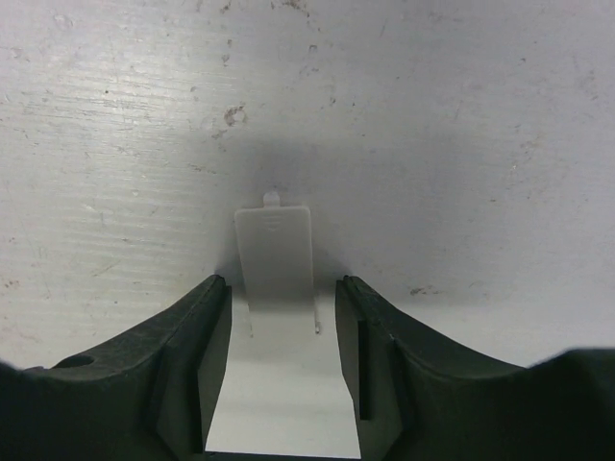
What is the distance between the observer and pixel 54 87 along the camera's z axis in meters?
0.109

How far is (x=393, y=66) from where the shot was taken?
0.362 ft

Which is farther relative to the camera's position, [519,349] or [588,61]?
[519,349]

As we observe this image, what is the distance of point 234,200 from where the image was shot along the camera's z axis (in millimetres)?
131

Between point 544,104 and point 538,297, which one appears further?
point 538,297

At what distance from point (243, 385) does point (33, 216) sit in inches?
4.24

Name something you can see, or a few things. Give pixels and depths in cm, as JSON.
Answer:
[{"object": "battery cover", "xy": [274, 252], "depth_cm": 14.2}]

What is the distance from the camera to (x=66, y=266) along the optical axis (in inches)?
5.60

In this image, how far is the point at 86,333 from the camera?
161mm

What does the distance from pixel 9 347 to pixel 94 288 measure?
5.4 cm

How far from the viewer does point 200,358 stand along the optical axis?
103mm

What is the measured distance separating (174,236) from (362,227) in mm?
62

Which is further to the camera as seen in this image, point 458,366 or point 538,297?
point 538,297

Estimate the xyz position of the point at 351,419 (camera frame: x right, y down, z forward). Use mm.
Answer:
(21, 90, 198)

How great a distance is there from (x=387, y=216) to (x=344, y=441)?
13.2cm

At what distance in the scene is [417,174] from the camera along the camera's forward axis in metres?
0.128

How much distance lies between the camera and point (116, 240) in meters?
0.137

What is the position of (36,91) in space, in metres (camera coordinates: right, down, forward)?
(-0.073, -0.038, 0.109)
